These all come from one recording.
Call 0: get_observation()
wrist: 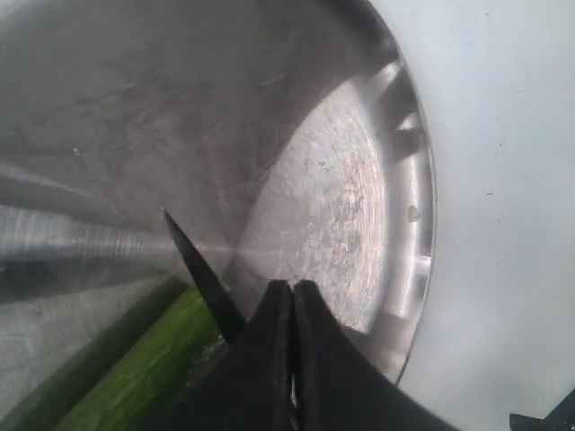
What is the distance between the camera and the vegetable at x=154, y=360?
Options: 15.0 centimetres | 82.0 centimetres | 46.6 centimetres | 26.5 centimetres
15.0 centimetres
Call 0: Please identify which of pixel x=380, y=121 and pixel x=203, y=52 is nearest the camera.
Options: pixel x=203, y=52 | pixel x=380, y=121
pixel x=203, y=52
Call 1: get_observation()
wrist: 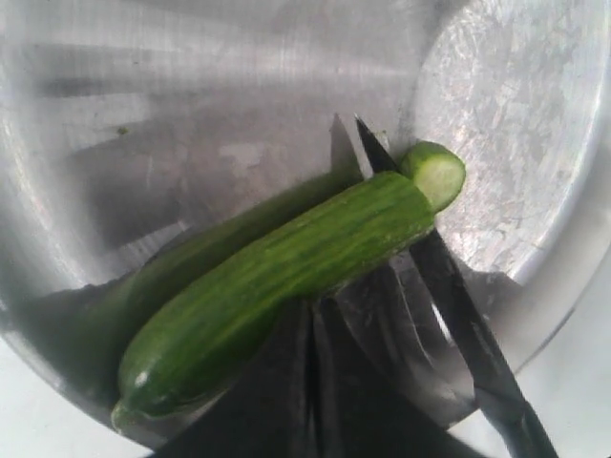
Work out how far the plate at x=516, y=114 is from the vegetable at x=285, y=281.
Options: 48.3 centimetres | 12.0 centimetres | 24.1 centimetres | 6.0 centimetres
12.0 centimetres
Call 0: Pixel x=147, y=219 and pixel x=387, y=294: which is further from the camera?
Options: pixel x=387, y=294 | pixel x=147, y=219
pixel x=387, y=294
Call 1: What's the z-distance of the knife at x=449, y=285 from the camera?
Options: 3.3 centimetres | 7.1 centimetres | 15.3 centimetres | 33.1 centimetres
15.3 centimetres
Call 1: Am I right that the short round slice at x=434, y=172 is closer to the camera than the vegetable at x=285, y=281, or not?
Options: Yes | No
No
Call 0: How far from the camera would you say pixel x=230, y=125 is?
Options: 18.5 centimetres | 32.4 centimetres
18.5 centimetres
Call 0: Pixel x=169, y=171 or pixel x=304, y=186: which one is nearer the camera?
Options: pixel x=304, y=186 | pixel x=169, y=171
pixel x=169, y=171
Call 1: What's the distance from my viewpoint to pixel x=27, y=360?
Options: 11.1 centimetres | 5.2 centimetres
11.1 centimetres
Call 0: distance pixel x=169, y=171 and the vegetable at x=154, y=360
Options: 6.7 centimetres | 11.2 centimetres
6.7 centimetres
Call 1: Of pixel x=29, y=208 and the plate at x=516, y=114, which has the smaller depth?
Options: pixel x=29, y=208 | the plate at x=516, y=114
pixel x=29, y=208
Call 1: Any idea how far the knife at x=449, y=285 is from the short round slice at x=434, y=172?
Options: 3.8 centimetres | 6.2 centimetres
3.8 centimetres
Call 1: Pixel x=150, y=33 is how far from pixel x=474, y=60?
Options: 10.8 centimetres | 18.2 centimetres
10.8 centimetres
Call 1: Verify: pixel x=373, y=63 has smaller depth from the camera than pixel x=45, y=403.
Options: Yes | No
No
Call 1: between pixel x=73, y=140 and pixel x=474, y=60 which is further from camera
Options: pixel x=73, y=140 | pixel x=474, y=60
pixel x=474, y=60
